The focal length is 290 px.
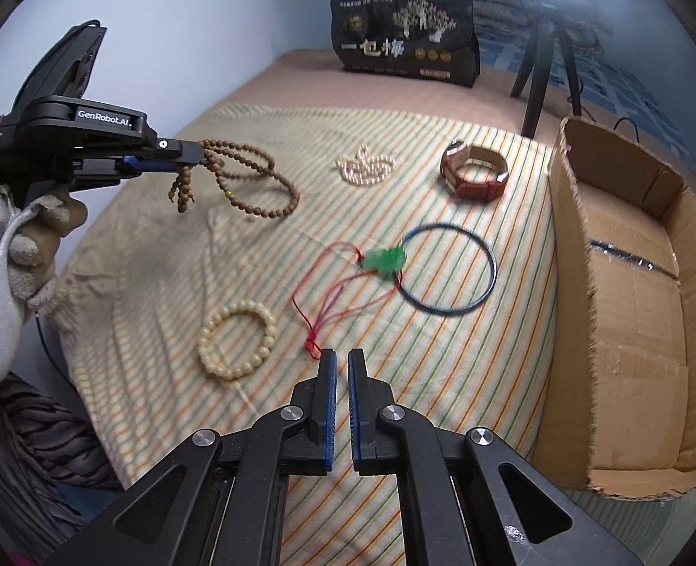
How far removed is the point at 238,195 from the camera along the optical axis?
25.5 cm

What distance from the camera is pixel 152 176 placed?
0.333 meters

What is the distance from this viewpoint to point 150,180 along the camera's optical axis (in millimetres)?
327

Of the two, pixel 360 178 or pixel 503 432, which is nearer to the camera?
pixel 503 432

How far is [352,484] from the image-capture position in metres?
0.123

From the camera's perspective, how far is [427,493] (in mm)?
47

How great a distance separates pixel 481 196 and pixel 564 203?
0.070 m

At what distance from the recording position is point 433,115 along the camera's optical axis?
10.79 inches

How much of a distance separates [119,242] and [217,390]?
26.4 cm

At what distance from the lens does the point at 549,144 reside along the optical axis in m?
0.230

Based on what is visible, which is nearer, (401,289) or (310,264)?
(401,289)

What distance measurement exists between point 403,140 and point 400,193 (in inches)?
3.11

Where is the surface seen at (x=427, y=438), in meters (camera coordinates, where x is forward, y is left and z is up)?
(0.066, -0.021, -0.042)

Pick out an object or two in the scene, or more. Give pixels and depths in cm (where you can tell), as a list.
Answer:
- striped cloth [163, 277]: 22.6 cm
- brown leather watch [475, 176]
- open cardboard box [625, 309]
- black tripod [544, 55]
- pearl necklace [365, 167]
- brown necklace [255, 184]

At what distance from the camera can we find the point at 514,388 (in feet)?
0.427

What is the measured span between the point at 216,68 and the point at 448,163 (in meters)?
0.506

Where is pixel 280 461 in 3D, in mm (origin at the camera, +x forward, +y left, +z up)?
(60, 17, -45)

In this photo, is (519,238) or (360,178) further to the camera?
(360,178)
